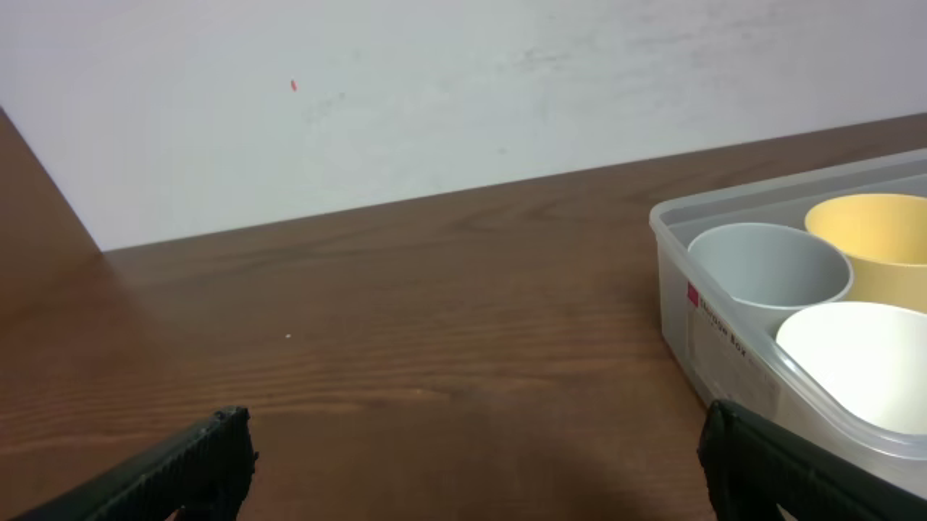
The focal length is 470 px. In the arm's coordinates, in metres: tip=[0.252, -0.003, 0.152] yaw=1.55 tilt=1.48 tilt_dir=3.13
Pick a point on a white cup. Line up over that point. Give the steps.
White cup: at (855, 361)
Spot straight below the gripper: below the image
Gap right in the image ≈ 0.145 m
Gap up in the image ≈ 0.072 m
Image right, in the arm's axes = (cos(yaw), sin(yaw)) = (cos(1.55), sin(1.55)) = (0.021, 1.000)
Image up, in the arm's axes = (-sin(yaw), cos(yaw)) = (-1.000, 0.021)
Move = gap right × image right + gap up × image up = 0.145 × (0.021, 1.000) + 0.072 × (-1.000, 0.021) = (-0.069, 0.147) m
Target = tip + move = (0.252, -0.003) + (-0.069, 0.147) = (0.183, 0.144) m
Length of the move = √((-0.069)² + 0.147²) = 0.162 m
Lined up to begin with (within 0.02 m)? 0.162 ≥ 0.02, so no
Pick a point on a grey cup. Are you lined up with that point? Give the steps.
Grey cup: at (766, 264)
Spot straight below the gripper: below the image
Gap right in the image ≈ 0.163 m
Gap up in the image ≈ 0.166 m
Image right, in the arm's axes = (cos(yaw), sin(yaw)) = (cos(1.55), sin(1.55)) = (0.021, 1.000)
Image up, in the arm's axes = (-sin(yaw), cos(yaw)) = (-1.000, 0.021)
Move = gap right × image right + gap up × image up = 0.163 × (0.021, 1.000) + 0.166 × (-1.000, 0.021) = (-0.163, 0.166) m
Target = tip + move = (0.252, -0.003) + (-0.163, 0.166) = (0.089, 0.163) m
Length of the move = √((-0.163)² + 0.166²) = 0.233 m
Lined up (within 0.02 m)? 0.233 ≥ 0.02, so no
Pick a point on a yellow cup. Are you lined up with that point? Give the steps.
Yellow cup: at (874, 238)
Spot straight below the gripper: below the image
Gap right in the image ≈ 0.227 m
Gap up in the image ≈ 0.175 m
Image right, in the arm's axes = (cos(yaw), sin(yaw)) = (cos(1.55), sin(1.55)) = (0.021, 1.000)
Image up, in the arm's axes = (-sin(yaw), cos(yaw)) = (-1.000, 0.021)
Move = gap right × image right + gap up × image up = 0.227 × (0.021, 1.000) + 0.175 × (-1.000, 0.021) = (-0.170, 0.231) m
Target = tip + move = (0.252, -0.003) + (-0.170, 0.231) = (0.082, 0.228) m
Length of the move = √((-0.170)² + 0.231²) = 0.287 m
Lined up (within 0.02 m)? 0.287 ≥ 0.02, so no
